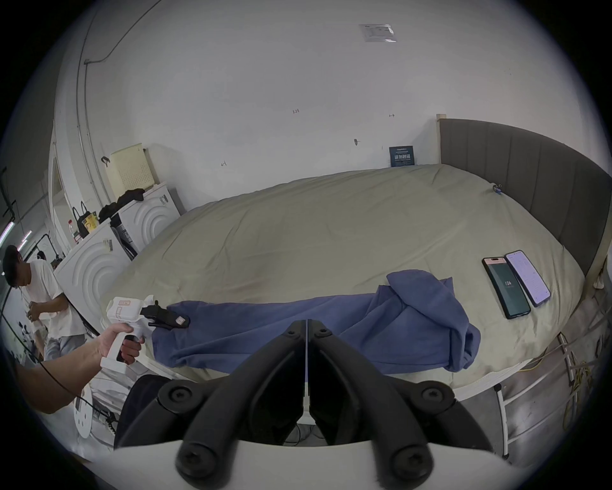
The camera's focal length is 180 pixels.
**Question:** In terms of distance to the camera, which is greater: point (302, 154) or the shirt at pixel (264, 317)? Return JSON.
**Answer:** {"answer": "point (302, 154)"}

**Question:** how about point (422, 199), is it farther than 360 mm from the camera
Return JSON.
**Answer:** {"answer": true}

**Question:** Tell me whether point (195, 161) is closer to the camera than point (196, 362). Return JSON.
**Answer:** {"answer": false}

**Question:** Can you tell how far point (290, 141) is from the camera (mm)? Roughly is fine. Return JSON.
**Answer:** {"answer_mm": 1086}

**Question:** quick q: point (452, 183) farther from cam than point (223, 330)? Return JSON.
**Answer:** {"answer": true}

